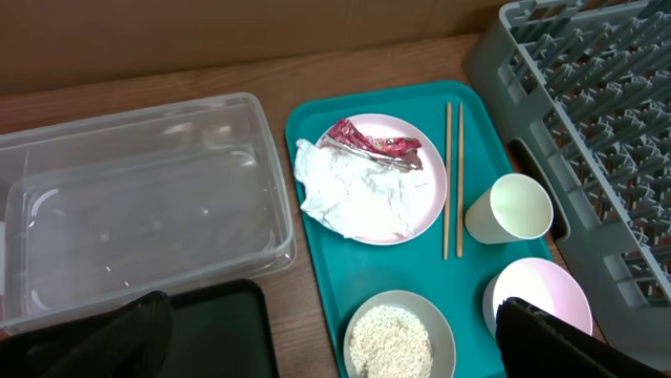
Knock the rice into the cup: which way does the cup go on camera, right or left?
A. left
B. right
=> B
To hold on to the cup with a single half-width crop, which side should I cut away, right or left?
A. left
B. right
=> A
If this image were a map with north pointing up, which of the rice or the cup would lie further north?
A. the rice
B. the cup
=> B
